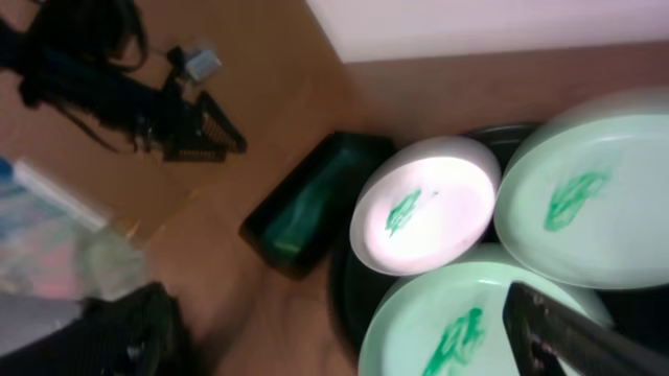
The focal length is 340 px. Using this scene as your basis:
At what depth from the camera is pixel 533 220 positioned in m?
0.33

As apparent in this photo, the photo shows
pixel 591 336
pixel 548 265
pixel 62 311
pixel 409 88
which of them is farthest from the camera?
pixel 409 88

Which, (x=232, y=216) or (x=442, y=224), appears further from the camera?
(x=232, y=216)

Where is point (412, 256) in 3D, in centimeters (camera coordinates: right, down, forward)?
(9.2, 7.9, 38.5)

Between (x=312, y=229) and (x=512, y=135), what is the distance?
29.5cm

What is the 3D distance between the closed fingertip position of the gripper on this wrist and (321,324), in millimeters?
338

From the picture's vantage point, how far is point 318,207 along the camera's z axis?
531mm

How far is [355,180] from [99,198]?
0.65m

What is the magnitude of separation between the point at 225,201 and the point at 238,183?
56 millimetres

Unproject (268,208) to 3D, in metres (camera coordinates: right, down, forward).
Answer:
(-0.113, 0.039, 0.607)

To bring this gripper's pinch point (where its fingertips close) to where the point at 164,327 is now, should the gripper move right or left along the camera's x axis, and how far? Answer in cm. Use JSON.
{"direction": "left", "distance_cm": 4.6}

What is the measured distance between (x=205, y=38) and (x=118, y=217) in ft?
1.64

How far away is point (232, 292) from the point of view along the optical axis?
0.55 m

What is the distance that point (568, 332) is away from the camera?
0.07 meters

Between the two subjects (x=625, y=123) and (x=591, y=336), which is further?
(x=625, y=123)

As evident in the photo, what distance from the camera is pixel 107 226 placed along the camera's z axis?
0.84 meters

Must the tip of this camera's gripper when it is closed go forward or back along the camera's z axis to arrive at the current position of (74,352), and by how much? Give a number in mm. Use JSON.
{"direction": "back", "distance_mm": 32}

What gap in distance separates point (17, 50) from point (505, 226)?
0.47m

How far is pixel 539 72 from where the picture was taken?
494 millimetres

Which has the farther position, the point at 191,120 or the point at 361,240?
the point at 361,240

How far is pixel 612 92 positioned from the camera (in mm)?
399

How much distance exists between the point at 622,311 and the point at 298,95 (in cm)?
89.1

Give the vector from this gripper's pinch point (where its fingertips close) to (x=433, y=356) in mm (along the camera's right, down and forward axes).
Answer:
(88, 112, 195)

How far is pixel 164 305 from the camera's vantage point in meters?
0.09

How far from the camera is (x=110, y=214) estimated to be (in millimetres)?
837

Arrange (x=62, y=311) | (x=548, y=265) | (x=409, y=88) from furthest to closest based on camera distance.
(x=409, y=88) > (x=62, y=311) > (x=548, y=265)

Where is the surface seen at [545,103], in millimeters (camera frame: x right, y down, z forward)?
(283, -110, 446)
